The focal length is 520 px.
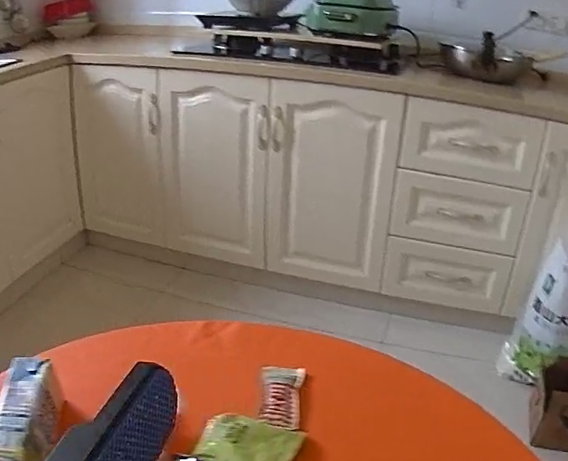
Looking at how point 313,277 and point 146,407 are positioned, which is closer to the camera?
point 146,407

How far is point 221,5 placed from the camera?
7.358ft

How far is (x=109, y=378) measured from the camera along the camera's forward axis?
1.519 feet

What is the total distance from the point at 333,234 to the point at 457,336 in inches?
22.19

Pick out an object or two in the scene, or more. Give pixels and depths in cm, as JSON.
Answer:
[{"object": "green electric cooker", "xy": [352, 10], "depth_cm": 163.4}, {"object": "wok", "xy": [259, 3], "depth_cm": 179.8}]

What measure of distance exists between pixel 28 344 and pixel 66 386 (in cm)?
133.7

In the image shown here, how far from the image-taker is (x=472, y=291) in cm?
180.8

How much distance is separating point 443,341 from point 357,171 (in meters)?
0.636

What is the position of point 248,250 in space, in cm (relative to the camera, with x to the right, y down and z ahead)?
(-13.8, 7.7, 205.0)

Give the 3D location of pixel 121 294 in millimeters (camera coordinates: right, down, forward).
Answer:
(-594, 227, 1874)

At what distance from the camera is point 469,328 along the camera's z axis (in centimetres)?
172.7

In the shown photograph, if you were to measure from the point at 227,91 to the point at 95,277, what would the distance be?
84.9cm

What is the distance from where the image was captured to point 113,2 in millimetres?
2412

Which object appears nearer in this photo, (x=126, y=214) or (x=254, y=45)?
(x=254, y=45)

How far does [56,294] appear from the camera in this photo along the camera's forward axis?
1.849 meters

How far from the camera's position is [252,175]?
1.906 meters

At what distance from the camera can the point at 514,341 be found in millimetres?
1537
